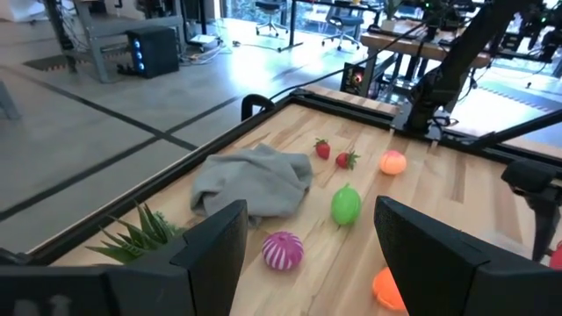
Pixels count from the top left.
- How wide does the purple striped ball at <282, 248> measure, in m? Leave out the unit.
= 0.056
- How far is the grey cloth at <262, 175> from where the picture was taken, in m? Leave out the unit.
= 0.482
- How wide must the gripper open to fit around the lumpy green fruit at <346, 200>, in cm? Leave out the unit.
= 5.8
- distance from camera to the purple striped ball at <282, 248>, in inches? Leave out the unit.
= 14.8
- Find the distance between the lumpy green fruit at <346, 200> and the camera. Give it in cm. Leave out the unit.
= 46.0
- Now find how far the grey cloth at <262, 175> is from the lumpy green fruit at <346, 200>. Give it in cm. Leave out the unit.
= 14.5
